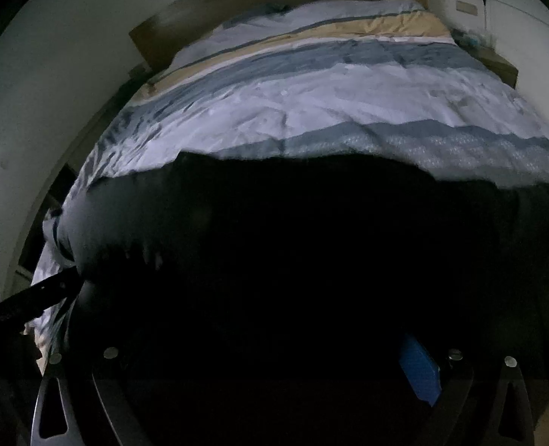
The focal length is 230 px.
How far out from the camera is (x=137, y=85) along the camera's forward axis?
1265 millimetres

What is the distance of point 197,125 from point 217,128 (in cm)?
8.8

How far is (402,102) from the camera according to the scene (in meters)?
0.353

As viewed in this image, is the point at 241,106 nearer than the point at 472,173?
No

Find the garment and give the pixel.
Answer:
(315, 242)

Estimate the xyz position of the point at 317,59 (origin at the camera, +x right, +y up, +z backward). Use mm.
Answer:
(125, 506, -576)

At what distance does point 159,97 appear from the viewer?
886mm

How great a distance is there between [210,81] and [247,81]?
227mm

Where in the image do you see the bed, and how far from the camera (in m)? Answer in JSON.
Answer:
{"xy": [315, 103], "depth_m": 0.431}

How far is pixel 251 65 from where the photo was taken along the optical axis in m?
0.688

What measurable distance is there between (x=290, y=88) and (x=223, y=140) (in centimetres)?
21.7

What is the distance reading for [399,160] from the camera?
287 mm

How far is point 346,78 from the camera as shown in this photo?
0.457m

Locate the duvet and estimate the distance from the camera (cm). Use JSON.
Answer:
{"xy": [335, 91], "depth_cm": 43.7}

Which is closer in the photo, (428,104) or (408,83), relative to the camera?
(428,104)

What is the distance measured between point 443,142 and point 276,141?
0.288 meters

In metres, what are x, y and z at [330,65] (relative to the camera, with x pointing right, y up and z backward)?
(0.152, 0.444, -0.527)

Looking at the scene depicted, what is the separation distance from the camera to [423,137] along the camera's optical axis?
0.293 m

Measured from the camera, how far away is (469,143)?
256mm

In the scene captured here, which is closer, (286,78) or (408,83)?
(408,83)

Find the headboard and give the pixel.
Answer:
(239, 5)
